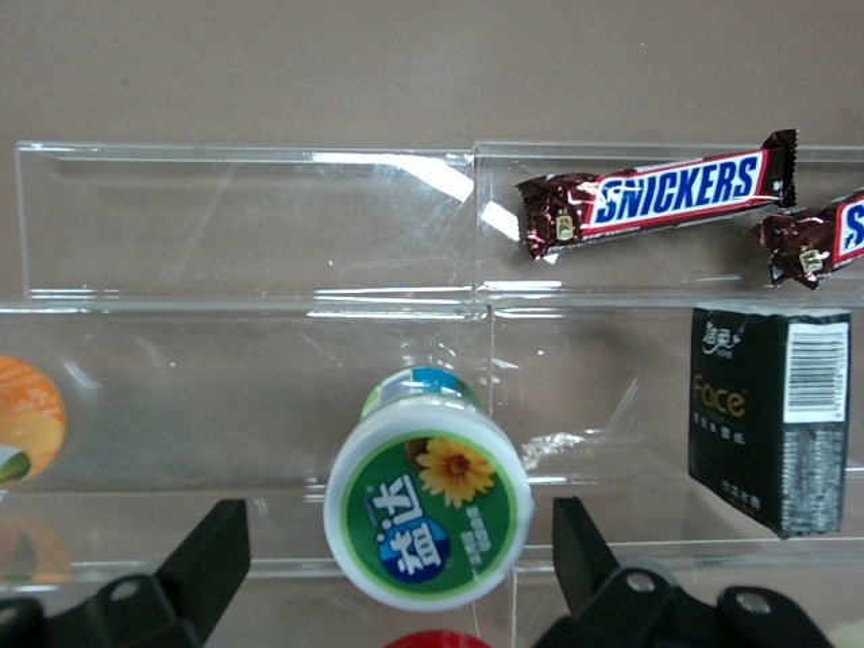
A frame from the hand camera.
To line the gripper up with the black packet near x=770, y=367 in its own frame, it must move 3.7 centimeters up.
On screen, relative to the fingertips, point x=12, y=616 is lower.
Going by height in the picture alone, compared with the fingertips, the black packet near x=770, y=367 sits higher.
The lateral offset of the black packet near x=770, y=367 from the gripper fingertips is 11.8 centimeters to the right.
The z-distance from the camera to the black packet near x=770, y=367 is 16.9 centimeters.
